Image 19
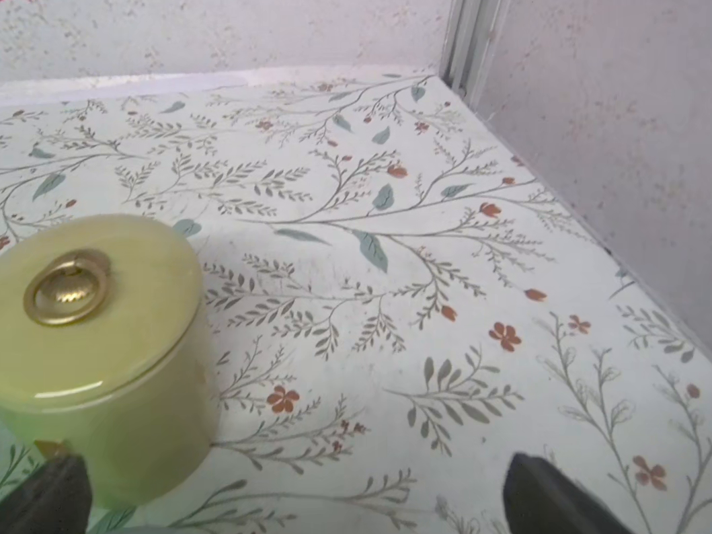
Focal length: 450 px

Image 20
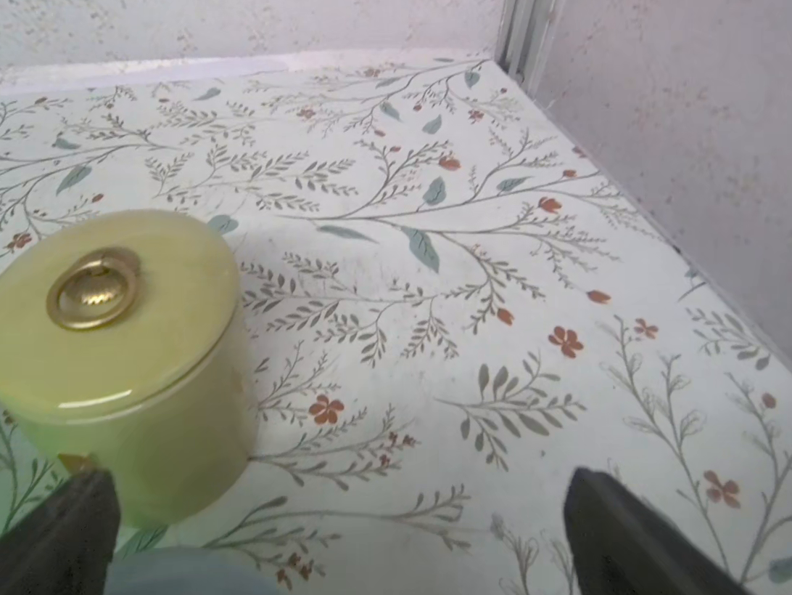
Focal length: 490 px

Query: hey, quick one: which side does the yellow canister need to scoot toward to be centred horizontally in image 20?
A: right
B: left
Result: A
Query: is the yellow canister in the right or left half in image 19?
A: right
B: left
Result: B
